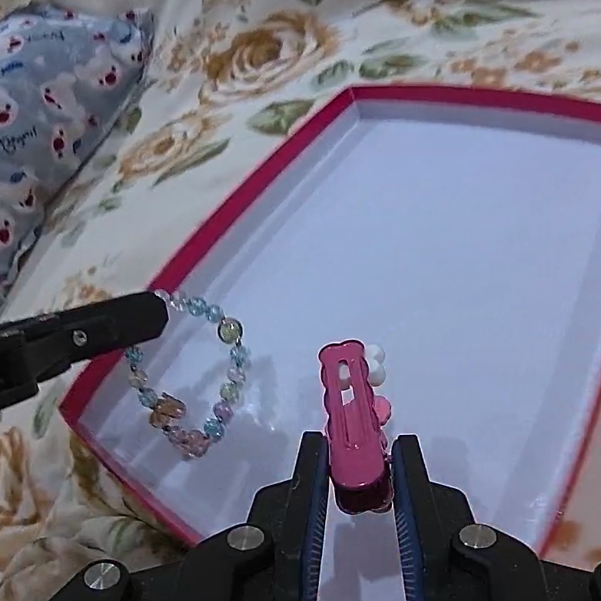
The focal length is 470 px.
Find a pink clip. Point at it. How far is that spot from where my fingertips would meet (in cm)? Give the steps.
Where the fingertips would meet: pixel (358, 454), depth: about 12.9 cm
Pink clip: pixel (355, 436), depth: about 11.8 cm
Forward = object depth - fingertip depth = 11.8 - 12.9 = -1.1 cm
Right of the fingertips: about -0.1 cm
Down from the fingertips: about -0.8 cm
Distance = sqrt(forward^2 + right^2 + down^2) = sqrt((-1.1)^2 + (-0.1)^2 + (-0.8)^2) = 1.4 cm
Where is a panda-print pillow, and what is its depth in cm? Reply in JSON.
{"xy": [27, 107], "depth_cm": 45.3}
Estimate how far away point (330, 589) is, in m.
0.146
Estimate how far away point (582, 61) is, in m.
0.295
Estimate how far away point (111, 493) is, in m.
0.216
